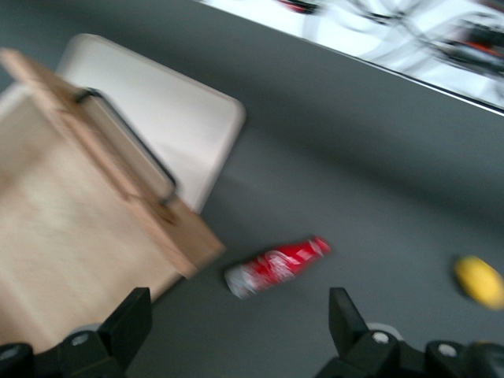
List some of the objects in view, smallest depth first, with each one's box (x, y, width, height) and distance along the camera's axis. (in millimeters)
wooden drawer box: [0, 50, 224, 302], 362 mm
yellow lemon: [454, 256, 50, 53], 511 mm
red bottle: [224, 236, 107, 62], 539 mm
white tray: [57, 35, 188, 178], 598 mm

